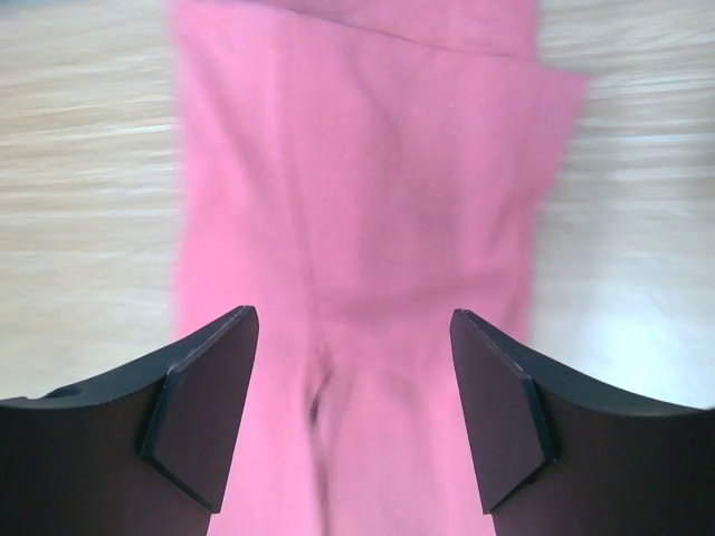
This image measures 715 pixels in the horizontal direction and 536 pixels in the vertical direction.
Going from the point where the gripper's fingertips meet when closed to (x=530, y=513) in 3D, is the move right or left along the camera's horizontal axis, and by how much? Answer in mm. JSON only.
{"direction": "right", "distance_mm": 36}

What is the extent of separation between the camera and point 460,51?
0.865 ft

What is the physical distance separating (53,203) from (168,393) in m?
0.372

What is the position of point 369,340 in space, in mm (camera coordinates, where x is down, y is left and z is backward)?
(47, -7, -286)

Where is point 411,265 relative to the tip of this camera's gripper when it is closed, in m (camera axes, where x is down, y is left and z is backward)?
(-0.019, -0.036, -0.127)

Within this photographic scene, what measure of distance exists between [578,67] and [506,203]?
85 mm

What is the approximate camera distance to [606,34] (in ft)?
0.788

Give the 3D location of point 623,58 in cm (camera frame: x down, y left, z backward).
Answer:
(-11.5, -14.6, -23.8)

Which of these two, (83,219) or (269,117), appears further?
(83,219)

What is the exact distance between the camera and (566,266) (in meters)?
0.250

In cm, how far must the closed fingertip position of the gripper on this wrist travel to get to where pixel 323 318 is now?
14.9

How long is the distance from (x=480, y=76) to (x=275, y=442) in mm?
276

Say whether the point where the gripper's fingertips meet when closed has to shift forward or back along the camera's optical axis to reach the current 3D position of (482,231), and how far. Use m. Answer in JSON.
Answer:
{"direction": "forward", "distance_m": 0.114}

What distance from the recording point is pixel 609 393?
0.078 metres

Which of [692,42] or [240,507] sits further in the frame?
[240,507]

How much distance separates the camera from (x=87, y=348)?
1.188 ft

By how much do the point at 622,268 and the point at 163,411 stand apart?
0.244m

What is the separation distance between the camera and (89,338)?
1.184 feet

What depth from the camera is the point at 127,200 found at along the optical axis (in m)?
0.344

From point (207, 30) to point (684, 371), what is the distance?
37.6 cm

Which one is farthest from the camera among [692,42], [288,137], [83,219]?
[83,219]

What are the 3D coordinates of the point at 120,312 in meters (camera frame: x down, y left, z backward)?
(0.036, 0.193, -0.350)

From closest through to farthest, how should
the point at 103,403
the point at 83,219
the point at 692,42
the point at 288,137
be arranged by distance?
the point at 103,403
the point at 692,42
the point at 288,137
the point at 83,219

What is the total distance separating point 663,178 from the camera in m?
0.234

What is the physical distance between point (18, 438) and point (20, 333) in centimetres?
42.9

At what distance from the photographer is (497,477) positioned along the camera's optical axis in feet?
0.334

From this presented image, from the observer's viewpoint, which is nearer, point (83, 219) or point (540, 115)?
point (540, 115)
